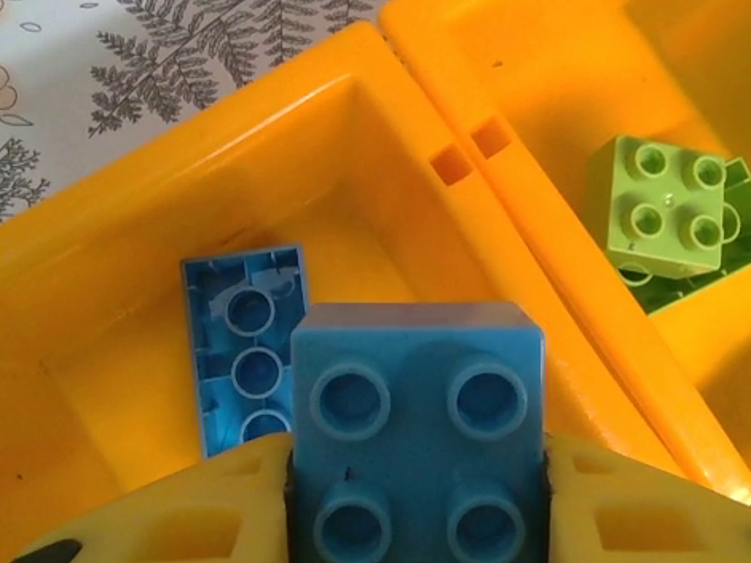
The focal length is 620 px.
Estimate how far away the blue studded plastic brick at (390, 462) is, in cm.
7.6
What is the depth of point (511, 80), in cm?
20.4
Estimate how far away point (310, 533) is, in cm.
7.3
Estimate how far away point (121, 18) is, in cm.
19.6
